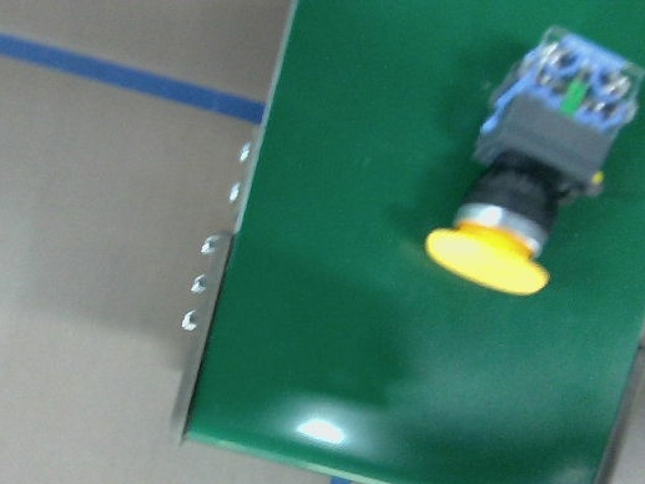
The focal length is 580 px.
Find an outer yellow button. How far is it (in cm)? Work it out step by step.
Pixel: (488, 256)
Opposite edges: (428, 237), (547, 276)
Size in the image = √((547 - 428)² + (276 - 237)²) = 125 px
True size ≈ 4.5 cm
Distance = focal length × true size / size in the image = 580 × 4.5 / 125 = 20.9 cm
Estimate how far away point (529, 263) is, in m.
0.206
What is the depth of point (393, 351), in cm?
21.8
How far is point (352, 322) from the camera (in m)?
0.217
